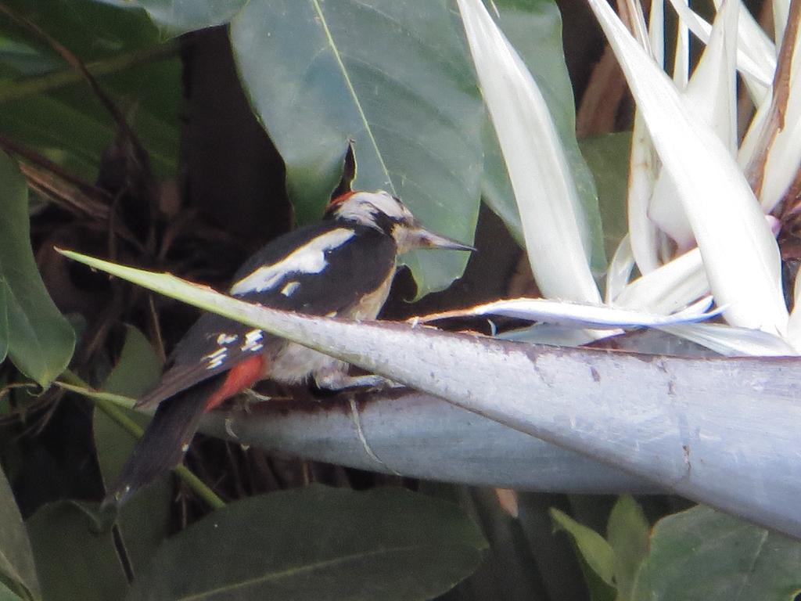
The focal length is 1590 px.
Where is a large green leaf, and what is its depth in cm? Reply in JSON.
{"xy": [120, 446], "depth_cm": 71.8}
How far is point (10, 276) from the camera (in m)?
0.67
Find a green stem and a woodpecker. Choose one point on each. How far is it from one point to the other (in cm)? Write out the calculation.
Green stem: pixel (136, 432), depth: about 69.3 cm
Woodpecker: pixel (286, 284), depth: about 70.7 cm
Gap across the image: about 9.1 cm
Depth gap = 70.7 - 69.3 = 1.4 cm
Total distance = sqrt(gap across the image^2 + depth gap^2) = sqrt(9.1^2 + 1.4^2) = 9.2 cm
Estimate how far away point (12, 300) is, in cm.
65.5
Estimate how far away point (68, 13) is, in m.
0.77
